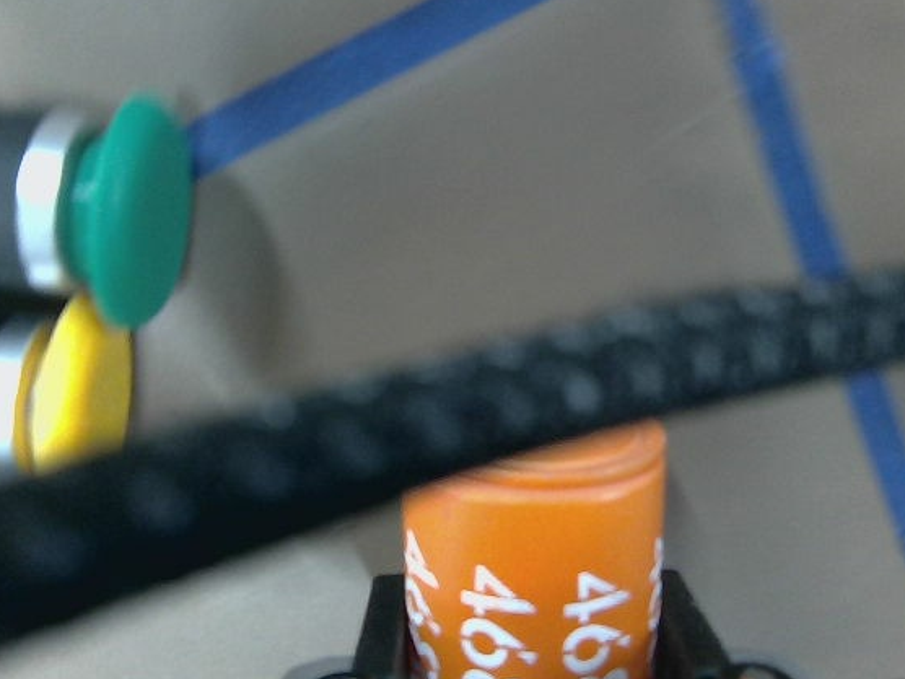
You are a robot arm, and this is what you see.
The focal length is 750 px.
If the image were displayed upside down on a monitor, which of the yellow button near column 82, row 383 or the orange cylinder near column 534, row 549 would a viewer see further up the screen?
the orange cylinder
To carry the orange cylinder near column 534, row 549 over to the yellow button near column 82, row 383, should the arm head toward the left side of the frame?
yes
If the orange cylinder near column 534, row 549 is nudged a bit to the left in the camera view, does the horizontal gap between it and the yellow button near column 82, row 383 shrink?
yes
